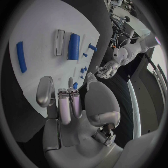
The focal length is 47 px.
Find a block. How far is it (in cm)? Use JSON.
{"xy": [74, 46], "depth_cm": 11.3}
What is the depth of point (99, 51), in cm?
40.8
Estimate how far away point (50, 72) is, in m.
0.12
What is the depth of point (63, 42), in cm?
10.1
